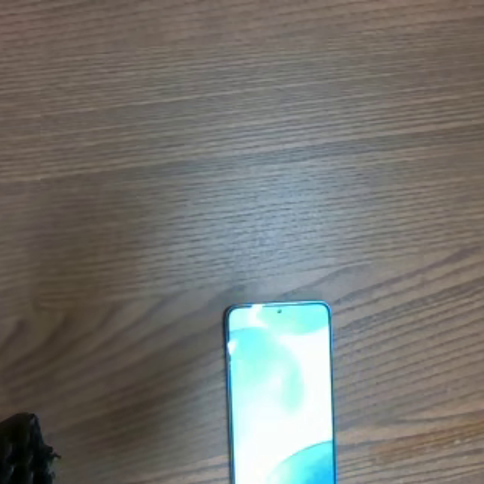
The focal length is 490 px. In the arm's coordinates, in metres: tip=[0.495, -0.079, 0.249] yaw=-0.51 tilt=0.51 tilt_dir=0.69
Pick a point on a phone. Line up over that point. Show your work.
Phone: at (277, 337)
Spot straight below the gripper: (206, 324)
Error right in the picture ≈ 0.049 m
Error up in the picture ≈ -0.008 m
Picture right, in the arm's axes = (cos(yaw), sin(yaw)) = (cos(-0.51), sin(-0.51)) = (0.873, -0.488)
Picture up, in the arm's axes = (-sin(yaw), cos(yaw)) = (0.488, 0.873)
Move = error right * picture right + error up * picture up = 0.049 * (0.873, -0.488) + (-0.008) * (0.488, 0.873) = (0.039, -0.031) m
New position = tip + move = (0.495, -0.079) + (0.039, -0.031) = (0.534, -0.110) m
Distance to move = sqrt(0.039^2 + (-0.031)^2) = 0.050 m
Lined up already (within 0.02 m)? 0.050 >= 0.02, so no
